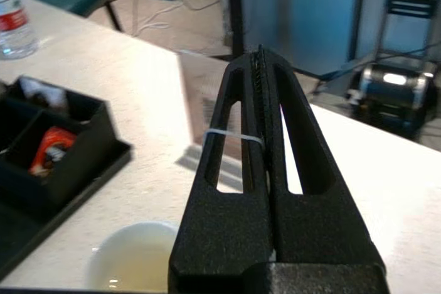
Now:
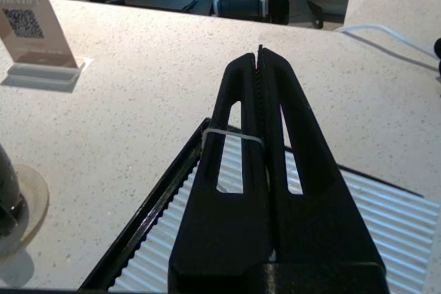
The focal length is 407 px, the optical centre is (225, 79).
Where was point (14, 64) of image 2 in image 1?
[191, 144]
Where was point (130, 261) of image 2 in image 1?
out of view
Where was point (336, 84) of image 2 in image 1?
out of view
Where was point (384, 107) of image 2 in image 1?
out of view
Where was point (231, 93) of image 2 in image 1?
on the gripper
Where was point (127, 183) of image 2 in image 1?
out of view
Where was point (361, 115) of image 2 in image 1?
out of view
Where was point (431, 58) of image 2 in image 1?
out of view
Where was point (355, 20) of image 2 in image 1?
out of view
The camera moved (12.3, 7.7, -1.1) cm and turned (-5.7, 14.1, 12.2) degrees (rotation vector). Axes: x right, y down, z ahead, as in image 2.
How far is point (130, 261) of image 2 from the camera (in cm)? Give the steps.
Same point in image 1: out of view, so can't triangulate
Depth by eye: about 19.9 cm
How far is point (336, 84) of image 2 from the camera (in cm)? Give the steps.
Same point in image 1: out of view, so can't triangulate
Depth by eye: about 47.8 cm
